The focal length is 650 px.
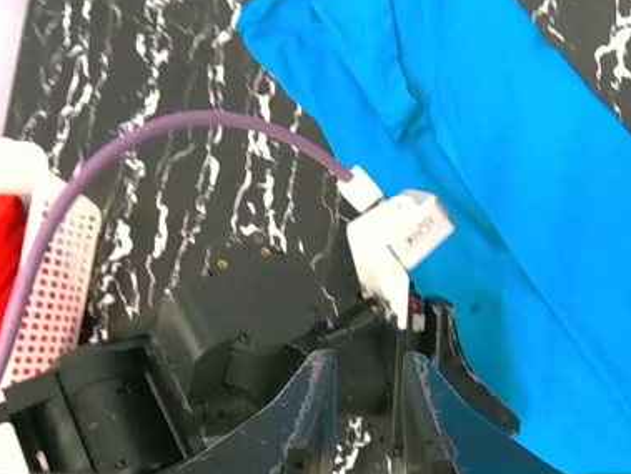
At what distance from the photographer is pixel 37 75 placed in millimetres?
832

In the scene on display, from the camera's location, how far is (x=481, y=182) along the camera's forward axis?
49.3 cm

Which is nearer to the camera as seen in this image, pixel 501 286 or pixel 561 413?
pixel 561 413

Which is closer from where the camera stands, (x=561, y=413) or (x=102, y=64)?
(x=561, y=413)

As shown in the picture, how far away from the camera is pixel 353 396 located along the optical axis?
36.0 cm

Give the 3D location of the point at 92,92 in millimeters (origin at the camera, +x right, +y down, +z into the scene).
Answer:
(-249, -162, 770)

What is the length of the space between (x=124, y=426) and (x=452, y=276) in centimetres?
27.2

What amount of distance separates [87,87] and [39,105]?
0.269 ft

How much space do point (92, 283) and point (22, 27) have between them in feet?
1.238

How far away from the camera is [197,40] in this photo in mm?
699

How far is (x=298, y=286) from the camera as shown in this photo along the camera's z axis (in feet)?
0.998

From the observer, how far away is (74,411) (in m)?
0.314

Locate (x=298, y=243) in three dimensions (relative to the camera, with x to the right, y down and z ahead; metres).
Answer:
(-0.014, 0.007, 0.578)

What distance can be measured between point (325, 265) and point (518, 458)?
476 mm

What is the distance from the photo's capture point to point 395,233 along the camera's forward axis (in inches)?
13.78

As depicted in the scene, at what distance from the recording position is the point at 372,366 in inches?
14.16

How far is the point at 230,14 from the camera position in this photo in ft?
2.238

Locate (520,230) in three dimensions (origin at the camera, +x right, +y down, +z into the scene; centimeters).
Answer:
(15.1, -0.5, 47.1)

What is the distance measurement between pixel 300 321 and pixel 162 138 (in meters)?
0.451

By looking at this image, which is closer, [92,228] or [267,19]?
[267,19]

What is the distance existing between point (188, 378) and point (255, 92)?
1.323 ft

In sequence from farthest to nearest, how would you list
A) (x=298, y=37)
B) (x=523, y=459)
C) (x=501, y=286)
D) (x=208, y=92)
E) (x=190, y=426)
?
1. (x=208, y=92)
2. (x=298, y=37)
3. (x=501, y=286)
4. (x=190, y=426)
5. (x=523, y=459)

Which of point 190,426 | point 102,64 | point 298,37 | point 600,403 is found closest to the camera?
point 190,426
